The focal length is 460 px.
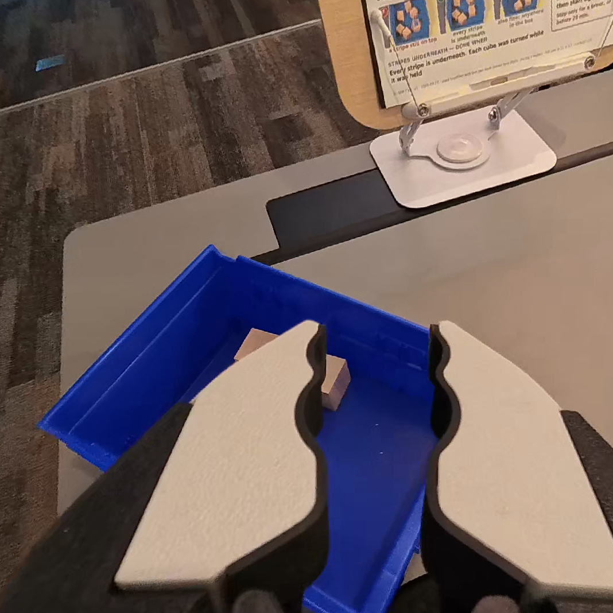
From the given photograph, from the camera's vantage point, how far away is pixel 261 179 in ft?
2.287

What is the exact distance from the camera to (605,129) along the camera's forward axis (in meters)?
0.614

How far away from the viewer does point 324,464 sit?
7.9 cm

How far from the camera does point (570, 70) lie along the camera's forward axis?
47.4 cm

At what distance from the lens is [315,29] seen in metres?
2.671

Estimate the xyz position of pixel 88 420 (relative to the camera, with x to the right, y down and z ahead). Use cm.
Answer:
(-17.4, 9.9, 41.3)

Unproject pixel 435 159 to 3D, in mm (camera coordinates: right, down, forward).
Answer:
(186, -196, 635)

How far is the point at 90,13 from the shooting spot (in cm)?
340.0

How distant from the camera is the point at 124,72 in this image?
2.779m

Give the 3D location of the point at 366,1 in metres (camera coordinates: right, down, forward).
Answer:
(0.063, -0.273, 0.450)

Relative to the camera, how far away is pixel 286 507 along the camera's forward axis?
71 mm

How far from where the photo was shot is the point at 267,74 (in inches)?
96.95
